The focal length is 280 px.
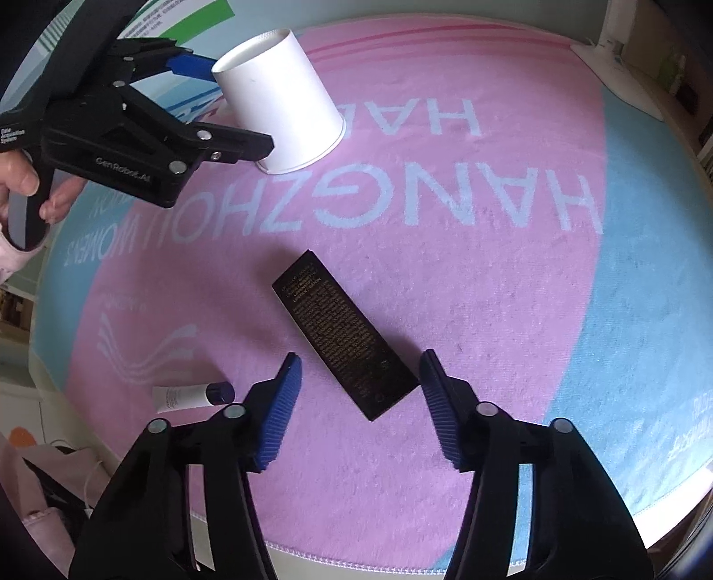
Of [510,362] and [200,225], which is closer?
[510,362]

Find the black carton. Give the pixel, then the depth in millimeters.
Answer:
[343,335], 107 millimeters

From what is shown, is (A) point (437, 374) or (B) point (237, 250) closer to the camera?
(A) point (437, 374)

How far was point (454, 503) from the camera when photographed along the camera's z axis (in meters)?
0.099

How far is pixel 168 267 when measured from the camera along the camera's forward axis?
175mm

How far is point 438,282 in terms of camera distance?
132 millimetres

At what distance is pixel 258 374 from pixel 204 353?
0.144 ft

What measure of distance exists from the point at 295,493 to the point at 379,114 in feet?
0.828

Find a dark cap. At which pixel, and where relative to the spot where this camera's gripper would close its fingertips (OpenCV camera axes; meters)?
(220, 393), offset (-0.076, 0.019, -0.003)

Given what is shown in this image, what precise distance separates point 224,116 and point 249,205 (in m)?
0.152

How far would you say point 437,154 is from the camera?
15.4 cm

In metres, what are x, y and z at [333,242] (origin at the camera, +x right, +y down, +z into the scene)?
(-0.015, -0.027, 0.150)

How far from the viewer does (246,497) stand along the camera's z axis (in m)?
0.045

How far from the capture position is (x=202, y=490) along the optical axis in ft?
0.404

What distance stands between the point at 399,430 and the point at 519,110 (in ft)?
0.777

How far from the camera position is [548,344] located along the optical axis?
0.112 m

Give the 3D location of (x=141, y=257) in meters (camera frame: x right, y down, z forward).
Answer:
(-0.199, -0.031, 0.189)

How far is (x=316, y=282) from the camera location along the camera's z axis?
116mm

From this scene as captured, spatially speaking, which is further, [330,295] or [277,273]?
[277,273]
